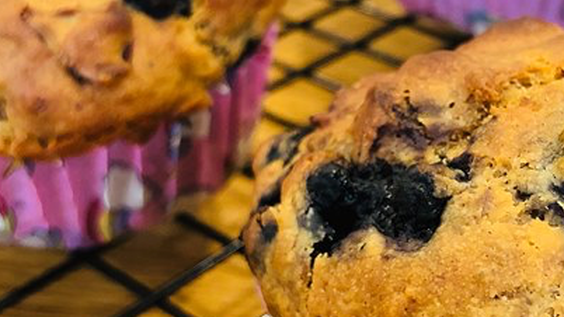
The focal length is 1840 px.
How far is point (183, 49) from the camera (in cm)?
29.8
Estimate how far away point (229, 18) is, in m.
0.306
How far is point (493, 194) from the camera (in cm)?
25.0
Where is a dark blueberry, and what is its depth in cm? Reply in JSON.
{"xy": [372, 204], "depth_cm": 25.4}
